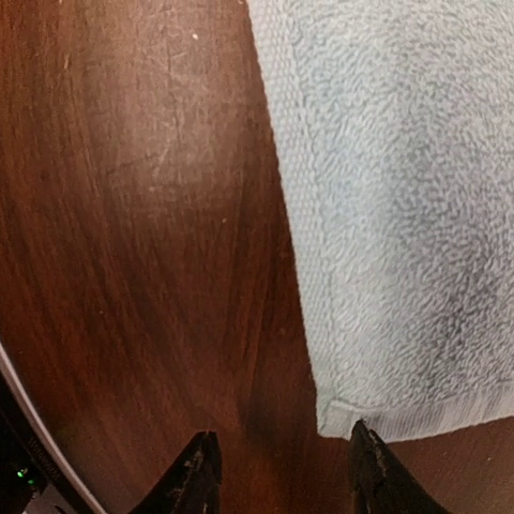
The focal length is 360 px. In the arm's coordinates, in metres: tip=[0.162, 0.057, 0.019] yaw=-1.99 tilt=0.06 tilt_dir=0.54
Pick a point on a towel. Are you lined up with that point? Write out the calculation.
Towel: at (443, 127)
Going straight down, the gripper lands at: (287, 410)
Gap right in the image ≈ 0.036 m
Gap up in the image ≈ 0.084 m
Image right, in the arm's axes = (cos(yaw), sin(yaw)) = (cos(-1.99), sin(-1.99)) = (-0.407, -0.913)
Image up, in the arm's axes = (-sin(yaw), cos(yaw)) = (0.913, -0.407)
Move = gap right × image right + gap up × image up = 0.036 × (-0.407, -0.913) + 0.084 × (0.913, -0.407) = (0.062, -0.067) m
Target = tip + move = (0.162, 0.057) + (0.062, -0.067) = (0.224, -0.010) m
Length of the move = √(0.062² + (-0.067)²) = 0.091 m
Lined up (within 0.02 m)? 0.091 ≥ 0.02, so no
